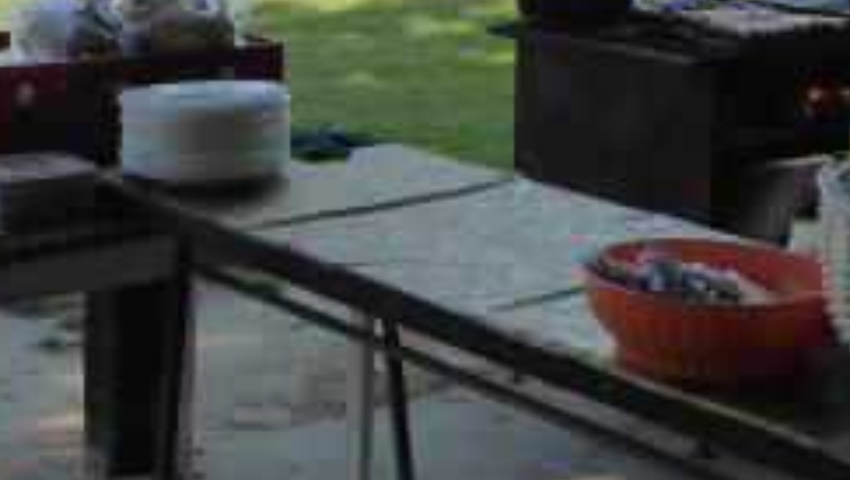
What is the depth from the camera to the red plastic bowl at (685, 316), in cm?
178.6
